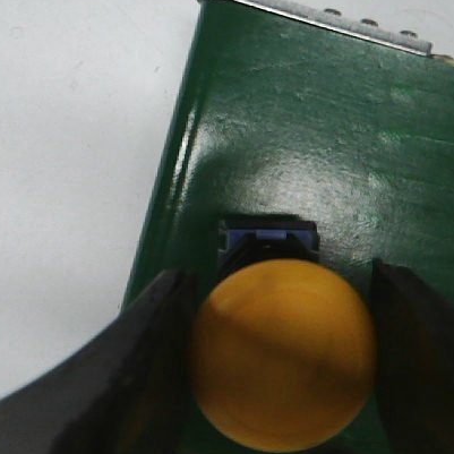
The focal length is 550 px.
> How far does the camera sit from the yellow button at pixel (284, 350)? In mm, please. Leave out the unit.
111
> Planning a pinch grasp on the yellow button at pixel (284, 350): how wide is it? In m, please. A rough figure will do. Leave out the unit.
0.04
